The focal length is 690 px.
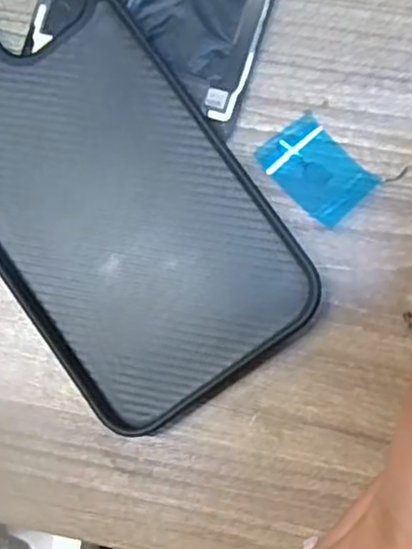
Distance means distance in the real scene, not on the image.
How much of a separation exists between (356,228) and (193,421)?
8.1 cm

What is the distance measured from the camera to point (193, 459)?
0.711 feet

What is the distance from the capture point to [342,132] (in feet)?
0.742

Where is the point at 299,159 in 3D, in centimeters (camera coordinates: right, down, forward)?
(3.0, -3.6, 22.6)

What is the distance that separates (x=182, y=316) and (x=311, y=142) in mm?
70

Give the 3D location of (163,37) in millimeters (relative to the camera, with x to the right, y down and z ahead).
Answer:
(-14, -77, 234)

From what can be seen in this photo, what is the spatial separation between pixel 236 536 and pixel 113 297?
3.41 inches

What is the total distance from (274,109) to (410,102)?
0.141 ft

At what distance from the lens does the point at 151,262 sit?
226 mm

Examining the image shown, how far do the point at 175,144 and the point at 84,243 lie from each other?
4.4 cm

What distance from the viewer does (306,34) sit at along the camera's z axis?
23.2cm

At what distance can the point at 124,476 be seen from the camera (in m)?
0.218

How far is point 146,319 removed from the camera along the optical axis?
22.3cm

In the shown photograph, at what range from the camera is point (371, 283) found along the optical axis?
0.219 metres

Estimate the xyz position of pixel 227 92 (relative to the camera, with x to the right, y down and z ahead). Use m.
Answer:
(0.007, -0.058, 0.229)

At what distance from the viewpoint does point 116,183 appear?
229 millimetres

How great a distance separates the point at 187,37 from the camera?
0.234m

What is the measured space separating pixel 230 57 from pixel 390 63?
51mm
